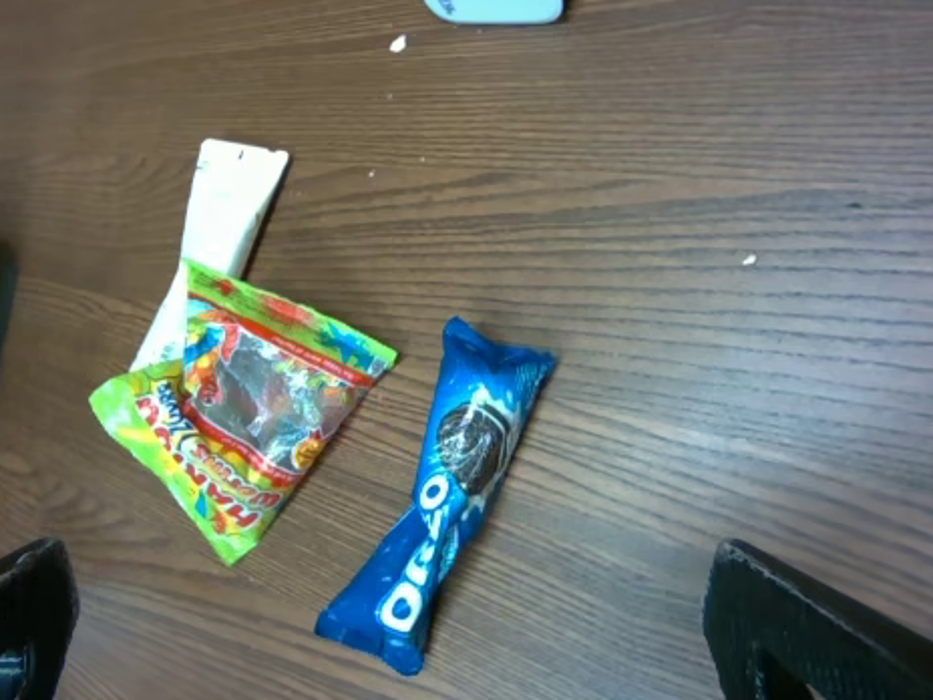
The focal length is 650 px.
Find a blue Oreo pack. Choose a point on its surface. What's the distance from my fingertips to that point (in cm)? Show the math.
Where the fingertips would meet: pixel (384, 574), depth ≈ 9.5 cm
Blue Oreo pack: pixel (377, 618), depth ≈ 32.9 cm
Forward = object depth - fingertip depth = 32.9 - 9.5 = 23.4 cm
Right of the fingertips ≈ -0.4 cm
Down from the fingertips ≈ 10.8 cm
Straight-line distance = √(forward² + right² + down²) = √(23.4² + (-0.4)² + 10.8²) = 25.8 cm
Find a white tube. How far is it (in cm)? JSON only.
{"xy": [238, 167], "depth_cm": 47.1}
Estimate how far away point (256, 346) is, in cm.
38.9
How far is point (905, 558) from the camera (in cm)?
25.9
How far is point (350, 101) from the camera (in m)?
0.45
